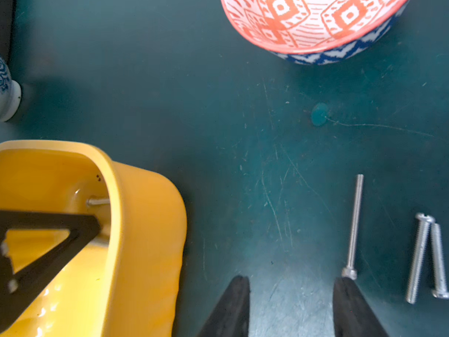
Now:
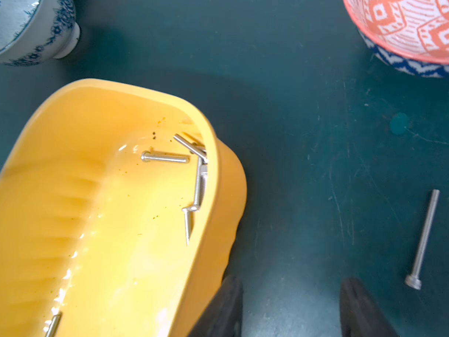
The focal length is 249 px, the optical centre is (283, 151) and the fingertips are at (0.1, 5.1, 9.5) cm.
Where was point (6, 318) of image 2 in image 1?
out of view
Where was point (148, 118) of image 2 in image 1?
[83, 164]
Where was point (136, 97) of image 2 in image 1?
[50, 151]
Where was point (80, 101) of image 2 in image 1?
[3, 165]
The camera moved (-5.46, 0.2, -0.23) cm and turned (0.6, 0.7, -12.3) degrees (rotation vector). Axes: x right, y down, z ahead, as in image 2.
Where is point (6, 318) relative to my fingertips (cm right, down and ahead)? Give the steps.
In image 1: out of view, so can't triangulate
Depth ≈ 18.4 cm
Right of the camera ≈ -20.6 cm
Down from the camera ≈ 11.5 cm
Offset = (right, down, depth) - fingertips = (-20.6, 11.5, 18.4) - (0.1, 5.1, 9.5) = (-20.7, 6.4, 8.9) cm
Would closing now pinch that exact spot? no
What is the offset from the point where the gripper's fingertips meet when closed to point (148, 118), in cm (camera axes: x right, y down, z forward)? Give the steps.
In image 1: (83, 164)
Lens distortion: small
Without the rotation = (83, 164) rotated by (-0.6, -0.7, 12.3) degrees = (80, 123)
Shift in x = 80 - 148 = -68 px
Pixels from centre = 80 - 283 = -203 px
Depth = (focal length × move right - pixels from centre × move ahead) / shift = (249 × (-5.46) - (-203) × (-0.23)) / (-68) = (-1359.54 - 46.69) / (-68) = -1406.23 / (-68) = 20.7 cm
Right of the camera ≈ -11.3 cm
Down from the camera ≈ -2.6 cm
Offset = (right, down, depth) - fingertips = (-11.3, -2.6, 20.7) - (0.1, 5.1, 9.5) = (-11.4, -7.7, 11.2) cm
Would closing now pinch that exact spot? no
